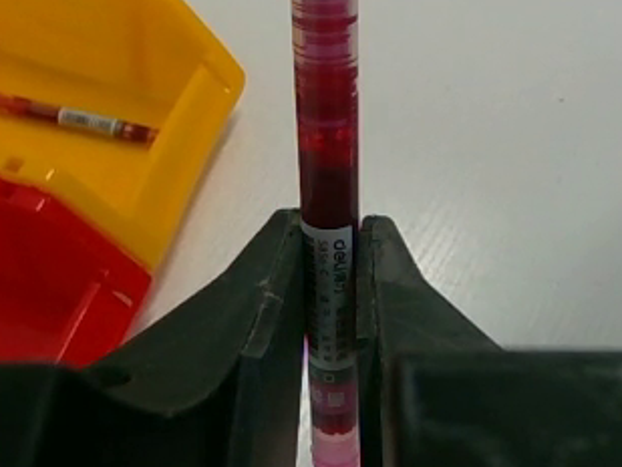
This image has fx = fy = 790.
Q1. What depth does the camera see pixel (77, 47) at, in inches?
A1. 16.0

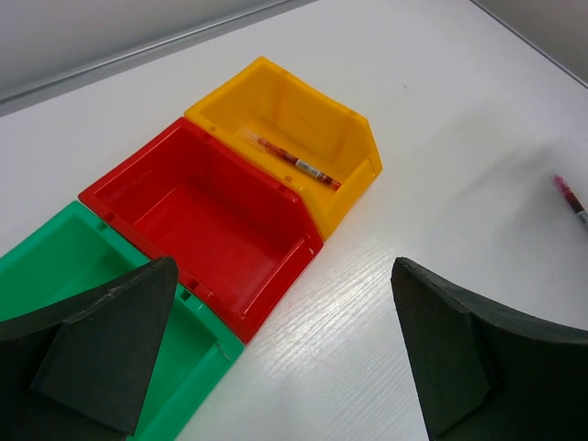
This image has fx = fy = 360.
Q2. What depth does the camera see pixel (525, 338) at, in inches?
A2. 2.5

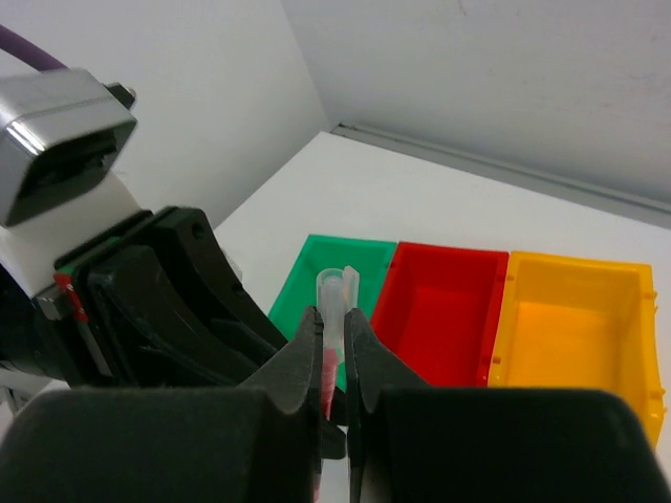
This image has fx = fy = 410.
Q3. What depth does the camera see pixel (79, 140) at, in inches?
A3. 4.8

